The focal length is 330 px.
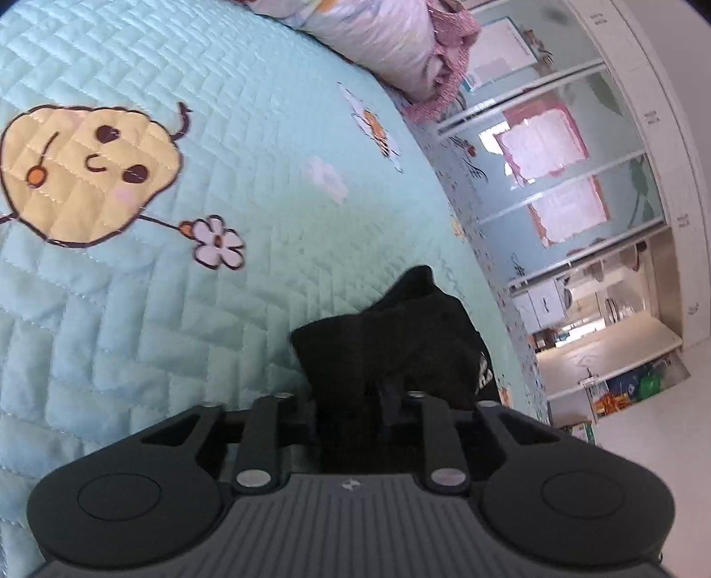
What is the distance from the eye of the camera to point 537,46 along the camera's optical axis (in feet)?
5.04

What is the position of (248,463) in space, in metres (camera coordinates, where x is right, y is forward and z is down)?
(-0.021, 0.062, 0.034)

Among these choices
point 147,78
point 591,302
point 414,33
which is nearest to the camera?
point 147,78

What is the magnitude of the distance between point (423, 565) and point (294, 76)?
426 millimetres

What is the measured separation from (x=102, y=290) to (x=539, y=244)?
103.31 inches

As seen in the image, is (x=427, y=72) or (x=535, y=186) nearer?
(x=427, y=72)

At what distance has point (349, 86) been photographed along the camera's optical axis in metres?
0.51

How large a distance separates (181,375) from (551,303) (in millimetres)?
2742

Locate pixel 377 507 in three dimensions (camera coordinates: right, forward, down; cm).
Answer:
(0.5, 5.0, 3.6)

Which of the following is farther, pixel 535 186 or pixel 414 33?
pixel 535 186

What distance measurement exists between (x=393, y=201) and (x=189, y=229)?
328 mm

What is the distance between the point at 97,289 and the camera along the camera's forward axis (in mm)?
97

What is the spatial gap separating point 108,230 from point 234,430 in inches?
3.75

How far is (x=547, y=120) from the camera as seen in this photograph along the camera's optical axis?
1.77 meters

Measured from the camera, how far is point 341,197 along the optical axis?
298 millimetres

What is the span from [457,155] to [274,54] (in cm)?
216.7

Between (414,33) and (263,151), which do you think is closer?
(263,151)

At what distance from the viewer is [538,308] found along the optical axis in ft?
7.67

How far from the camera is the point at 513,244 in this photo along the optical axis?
7.427ft

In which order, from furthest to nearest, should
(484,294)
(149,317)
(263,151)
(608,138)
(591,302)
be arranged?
(591,302) → (608,138) → (484,294) → (263,151) → (149,317)

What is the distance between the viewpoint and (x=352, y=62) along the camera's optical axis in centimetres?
64.9

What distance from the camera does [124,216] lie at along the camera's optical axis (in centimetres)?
11.5

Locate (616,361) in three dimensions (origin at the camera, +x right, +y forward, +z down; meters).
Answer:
(2.443, 2.248, 0.545)
